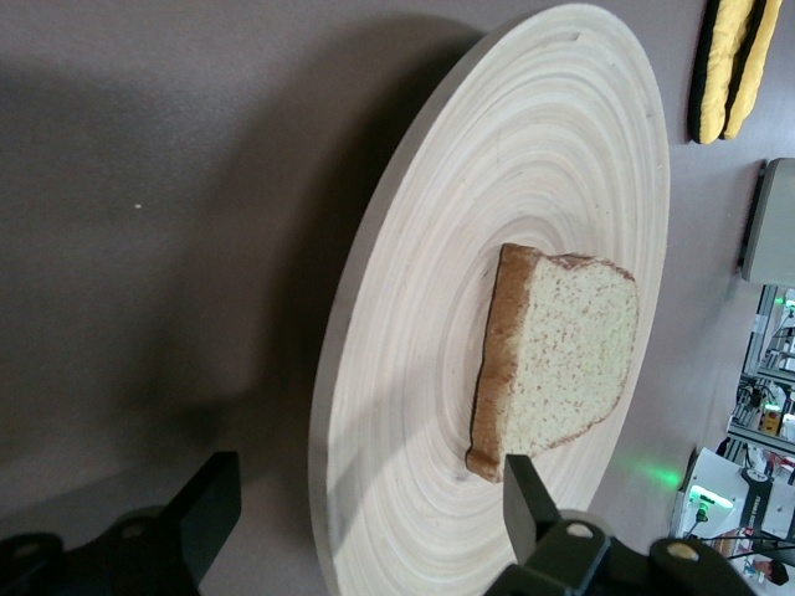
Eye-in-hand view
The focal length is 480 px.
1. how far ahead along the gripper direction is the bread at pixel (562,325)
9.6 cm
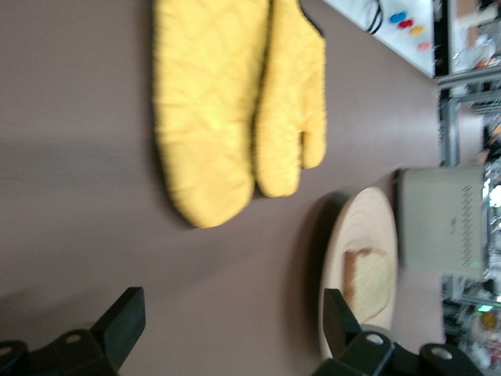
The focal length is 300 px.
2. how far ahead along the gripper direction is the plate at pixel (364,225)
32.0 cm
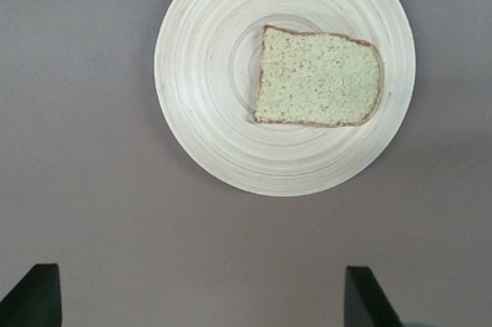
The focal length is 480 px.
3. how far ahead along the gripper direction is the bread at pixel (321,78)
41.0 cm
